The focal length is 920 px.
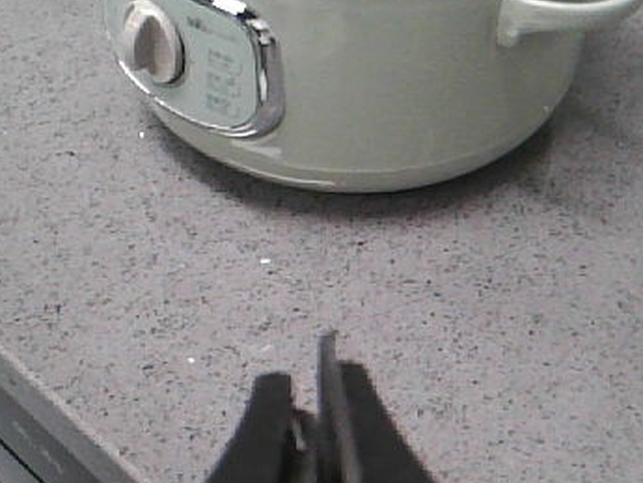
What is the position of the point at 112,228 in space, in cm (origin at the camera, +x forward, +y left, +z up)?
(44.1, 10.1, 0.6)

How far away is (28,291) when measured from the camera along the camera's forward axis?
41.3 cm

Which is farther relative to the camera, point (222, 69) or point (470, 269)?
point (470, 269)

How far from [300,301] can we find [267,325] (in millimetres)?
20

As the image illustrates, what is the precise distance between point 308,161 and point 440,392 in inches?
4.58

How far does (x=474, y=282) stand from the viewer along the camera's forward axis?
0.425 meters

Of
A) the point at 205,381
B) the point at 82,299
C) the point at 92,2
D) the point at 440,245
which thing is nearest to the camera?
the point at 205,381

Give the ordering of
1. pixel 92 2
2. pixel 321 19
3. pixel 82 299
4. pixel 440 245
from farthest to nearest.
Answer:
1. pixel 92 2
2. pixel 440 245
3. pixel 82 299
4. pixel 321 19

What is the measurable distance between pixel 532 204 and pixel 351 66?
0.447ft

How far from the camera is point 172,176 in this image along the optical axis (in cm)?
46.6

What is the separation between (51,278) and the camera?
419 mm

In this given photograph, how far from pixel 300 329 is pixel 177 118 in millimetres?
115

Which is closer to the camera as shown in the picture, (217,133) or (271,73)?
(271,73)

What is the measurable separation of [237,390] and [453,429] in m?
0.089

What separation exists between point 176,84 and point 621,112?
0.832 feet

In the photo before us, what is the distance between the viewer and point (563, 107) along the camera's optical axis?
1.681 ft

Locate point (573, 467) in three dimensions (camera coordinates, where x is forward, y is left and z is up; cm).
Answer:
(36.5, -9.7, -8.7)

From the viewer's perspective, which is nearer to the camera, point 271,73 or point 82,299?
point 271,73

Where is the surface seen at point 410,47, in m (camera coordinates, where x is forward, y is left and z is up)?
(0.371, -0.036, 0.079)

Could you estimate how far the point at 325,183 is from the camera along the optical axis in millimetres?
427

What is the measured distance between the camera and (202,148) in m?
0.438

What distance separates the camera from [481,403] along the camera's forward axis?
382 millimetres

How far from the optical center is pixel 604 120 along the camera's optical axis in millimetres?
506
